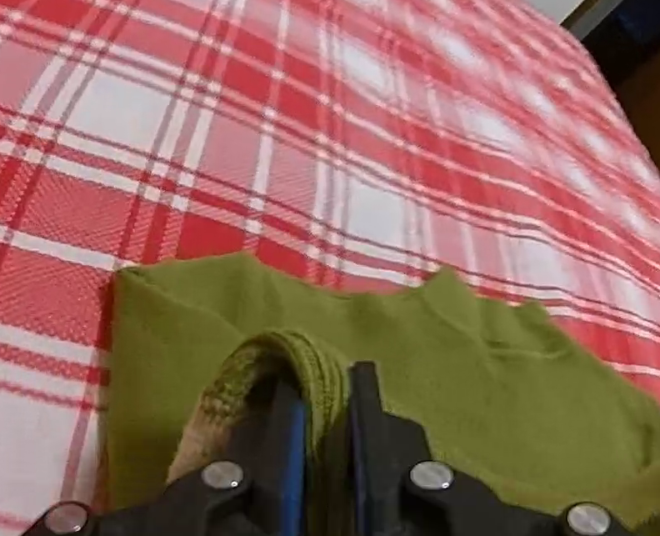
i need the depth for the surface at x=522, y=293 34.4 cm
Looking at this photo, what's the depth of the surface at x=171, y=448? 14.8 cm
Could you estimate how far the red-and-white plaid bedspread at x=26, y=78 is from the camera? 20.1 cm
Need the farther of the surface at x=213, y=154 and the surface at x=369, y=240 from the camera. the surface at x=369, y=240
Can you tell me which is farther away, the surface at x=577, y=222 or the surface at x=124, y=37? the surface at x=577, y=222
